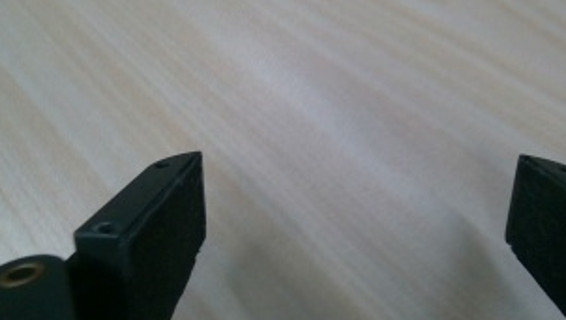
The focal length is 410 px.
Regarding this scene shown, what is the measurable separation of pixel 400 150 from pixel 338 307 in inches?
1.98

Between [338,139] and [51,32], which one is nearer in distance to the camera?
[338,139]

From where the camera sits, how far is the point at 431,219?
0.115m

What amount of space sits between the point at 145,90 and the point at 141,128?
0.048 feet

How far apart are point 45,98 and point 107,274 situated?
4.10 inches

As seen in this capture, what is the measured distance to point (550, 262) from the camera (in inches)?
2.96

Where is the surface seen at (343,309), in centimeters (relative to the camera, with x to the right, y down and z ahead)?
(1.6, 3.9, 10.8)

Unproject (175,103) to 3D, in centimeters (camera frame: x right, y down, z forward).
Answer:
(-3.6, -1.9, 13.9)

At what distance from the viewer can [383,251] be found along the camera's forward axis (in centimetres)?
11.3

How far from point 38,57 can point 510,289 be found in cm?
17.2

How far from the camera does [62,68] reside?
14.9 centimetres

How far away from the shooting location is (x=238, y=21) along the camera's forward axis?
0.497 feet

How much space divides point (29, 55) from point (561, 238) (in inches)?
6.82

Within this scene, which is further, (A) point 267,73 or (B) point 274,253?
(A) point 267,73

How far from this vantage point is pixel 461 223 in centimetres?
11.4

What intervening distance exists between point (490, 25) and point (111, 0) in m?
0.144

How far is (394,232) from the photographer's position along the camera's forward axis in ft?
0.376

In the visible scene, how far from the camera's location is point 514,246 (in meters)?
0.105

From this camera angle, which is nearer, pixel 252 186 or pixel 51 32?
pixel 252 186

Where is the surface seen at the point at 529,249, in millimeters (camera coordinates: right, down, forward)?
(51, 19, 81)

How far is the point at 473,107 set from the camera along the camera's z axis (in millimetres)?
129
